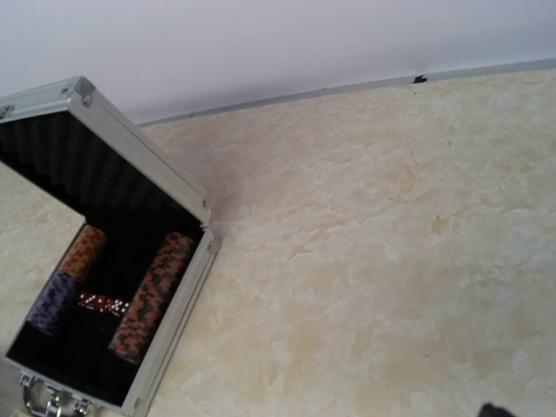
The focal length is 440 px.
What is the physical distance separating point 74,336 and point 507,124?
54.5 centimetres

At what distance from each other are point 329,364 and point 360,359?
0.088ft

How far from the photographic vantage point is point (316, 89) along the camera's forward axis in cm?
64.5

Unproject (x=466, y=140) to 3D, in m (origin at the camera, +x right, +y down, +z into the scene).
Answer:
(0.213, -0.076, 0.463)

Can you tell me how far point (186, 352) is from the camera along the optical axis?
1.361ft

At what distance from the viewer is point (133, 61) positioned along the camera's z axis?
0.663 m

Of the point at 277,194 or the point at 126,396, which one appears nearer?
the point at 126,396

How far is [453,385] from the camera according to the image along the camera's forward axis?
0.311 meters

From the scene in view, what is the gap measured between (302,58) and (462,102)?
0.756ft

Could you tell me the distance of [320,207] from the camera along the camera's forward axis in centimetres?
47.6

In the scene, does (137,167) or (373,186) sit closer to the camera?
(137,167)

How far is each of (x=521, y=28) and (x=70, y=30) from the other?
2.132ft

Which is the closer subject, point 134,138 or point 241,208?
point 134,138

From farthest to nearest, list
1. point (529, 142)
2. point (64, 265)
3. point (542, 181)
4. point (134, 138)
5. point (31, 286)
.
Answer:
point (31, 286) → point (64, 265) → point (529, 142) → point (542, 181) → point (134, 138)

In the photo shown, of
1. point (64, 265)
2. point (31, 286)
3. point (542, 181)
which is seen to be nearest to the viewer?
point (542, 181)

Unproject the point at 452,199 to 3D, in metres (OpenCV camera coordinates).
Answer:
(0.177, -0.010, 0.422)

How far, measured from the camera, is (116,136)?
0.347 metres

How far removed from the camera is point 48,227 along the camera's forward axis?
2.120 ft

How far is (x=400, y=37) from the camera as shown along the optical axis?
55.1 centimetres

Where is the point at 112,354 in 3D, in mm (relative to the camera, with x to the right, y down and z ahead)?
(-168, 152, 435)

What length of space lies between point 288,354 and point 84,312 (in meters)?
0.258

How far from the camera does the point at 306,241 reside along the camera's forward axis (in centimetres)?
45.4

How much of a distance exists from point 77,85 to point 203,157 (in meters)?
0.304
